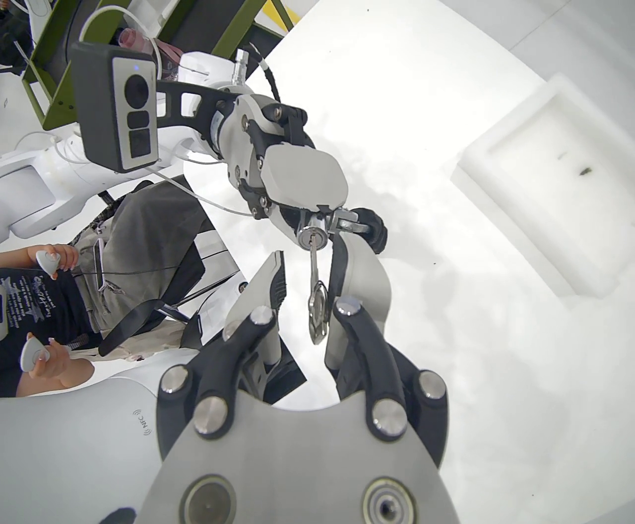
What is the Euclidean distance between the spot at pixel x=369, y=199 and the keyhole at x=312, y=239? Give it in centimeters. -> Approx. 29.9cm.
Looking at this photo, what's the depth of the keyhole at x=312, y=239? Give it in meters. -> Approx. 0.140m.
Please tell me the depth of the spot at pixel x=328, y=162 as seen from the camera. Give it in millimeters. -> Approx. 160mm.
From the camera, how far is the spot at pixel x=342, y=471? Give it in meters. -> Approx. 0.052m.
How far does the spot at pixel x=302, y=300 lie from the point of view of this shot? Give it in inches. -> Approx. 17.8in.
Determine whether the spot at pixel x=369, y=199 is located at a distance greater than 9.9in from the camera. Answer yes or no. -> Yes.
